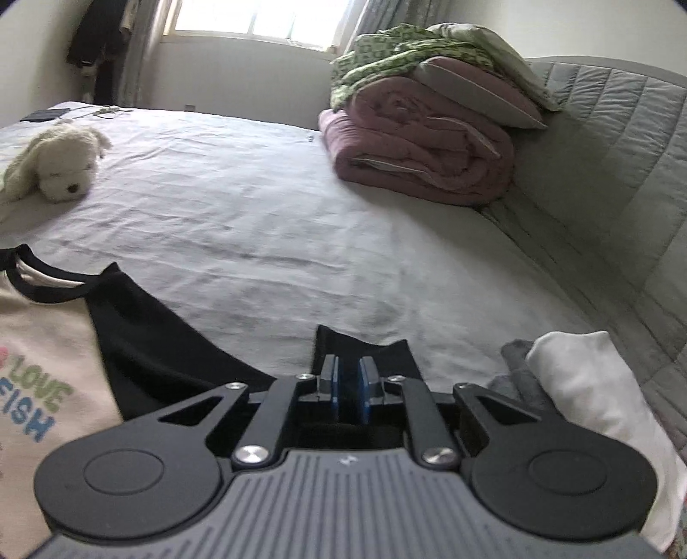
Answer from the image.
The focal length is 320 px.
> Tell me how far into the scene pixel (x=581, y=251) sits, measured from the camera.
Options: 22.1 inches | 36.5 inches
22.1 inches
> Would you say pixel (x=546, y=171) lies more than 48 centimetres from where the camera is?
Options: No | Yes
Yes
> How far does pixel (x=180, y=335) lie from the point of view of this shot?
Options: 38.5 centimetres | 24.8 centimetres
24.8 centimetres
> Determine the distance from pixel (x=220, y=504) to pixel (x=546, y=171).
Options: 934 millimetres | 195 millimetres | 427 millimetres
934 millimetres
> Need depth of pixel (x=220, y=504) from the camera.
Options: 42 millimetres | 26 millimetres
42 millimetres
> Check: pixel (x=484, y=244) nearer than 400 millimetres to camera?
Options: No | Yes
No
